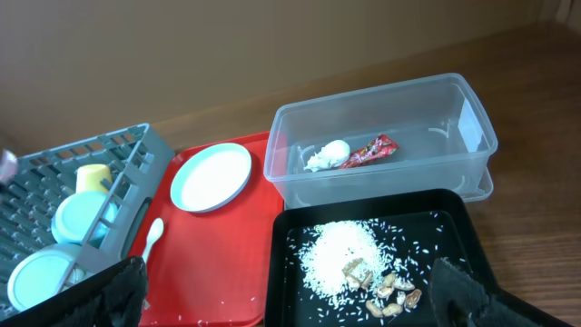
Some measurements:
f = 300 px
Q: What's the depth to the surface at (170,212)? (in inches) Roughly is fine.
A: approx. 24 inches
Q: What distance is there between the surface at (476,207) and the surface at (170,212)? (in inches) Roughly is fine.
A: approx. 21 inches
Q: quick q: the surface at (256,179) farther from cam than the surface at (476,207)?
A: yes
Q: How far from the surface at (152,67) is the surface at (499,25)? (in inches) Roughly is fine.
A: approx. 34 inches
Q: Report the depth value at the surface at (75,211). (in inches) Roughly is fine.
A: approx. 21 inches
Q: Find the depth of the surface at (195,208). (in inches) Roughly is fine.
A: approx. 23 inches
